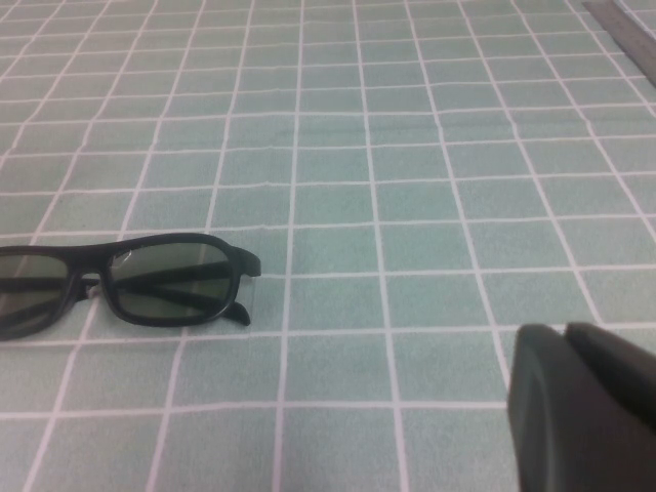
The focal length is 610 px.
[request] How far from the camera would you say the surface at (465, 192) is, in m? Digits only.
[reply] 0.364
[request] Give the pixel coordinates of a grey strip.
[reply] (624, 27)
